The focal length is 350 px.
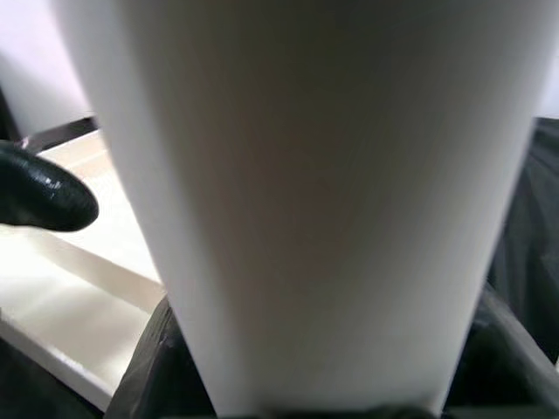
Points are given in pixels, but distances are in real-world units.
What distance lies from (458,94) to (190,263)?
1.66 inches

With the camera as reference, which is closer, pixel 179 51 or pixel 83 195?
pixel 179 51

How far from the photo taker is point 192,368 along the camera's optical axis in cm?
6.2

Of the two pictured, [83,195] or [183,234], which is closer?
[183,234]

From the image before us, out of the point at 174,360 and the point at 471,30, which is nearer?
the point at 471,30

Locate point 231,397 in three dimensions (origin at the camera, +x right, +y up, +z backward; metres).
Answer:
(-0.008, -0.033, -0.060)

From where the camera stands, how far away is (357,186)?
4.4 centimetres

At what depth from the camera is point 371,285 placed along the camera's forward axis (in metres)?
0.051

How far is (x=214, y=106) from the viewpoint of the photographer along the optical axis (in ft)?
0.132

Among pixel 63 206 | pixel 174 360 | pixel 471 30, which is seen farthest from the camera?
pixel 63 206

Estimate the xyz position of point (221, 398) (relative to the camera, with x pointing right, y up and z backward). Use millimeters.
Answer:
(-10, -33, -61)

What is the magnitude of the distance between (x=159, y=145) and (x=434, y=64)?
0.112 feet

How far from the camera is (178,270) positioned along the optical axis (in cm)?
5.5

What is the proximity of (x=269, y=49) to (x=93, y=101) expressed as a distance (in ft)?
0.087

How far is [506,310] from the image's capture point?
6.3 cm

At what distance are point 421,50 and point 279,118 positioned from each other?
1.7 cm

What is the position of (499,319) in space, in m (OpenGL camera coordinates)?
(0.038, -0.020, -0.061)

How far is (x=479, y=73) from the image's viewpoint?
4.1 cm

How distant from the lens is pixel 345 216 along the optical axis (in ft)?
0.150

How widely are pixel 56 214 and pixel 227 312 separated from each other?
0.254ft

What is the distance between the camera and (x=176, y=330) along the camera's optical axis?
6.3cm

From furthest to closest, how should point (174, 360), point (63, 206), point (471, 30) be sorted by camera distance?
point (63, 206) > point (174, 360) > point (471, 30)
